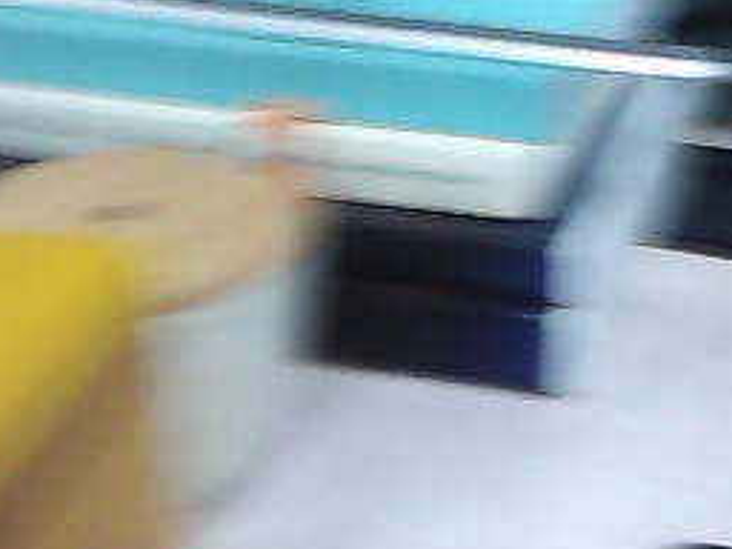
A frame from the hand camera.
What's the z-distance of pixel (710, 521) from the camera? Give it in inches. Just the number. 14.7
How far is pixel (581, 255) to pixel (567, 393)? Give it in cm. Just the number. 4.7
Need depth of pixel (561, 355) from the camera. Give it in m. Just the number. 0.434
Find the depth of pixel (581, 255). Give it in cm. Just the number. 44.1
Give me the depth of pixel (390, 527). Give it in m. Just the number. 0.381
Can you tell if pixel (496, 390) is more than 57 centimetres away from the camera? Nope
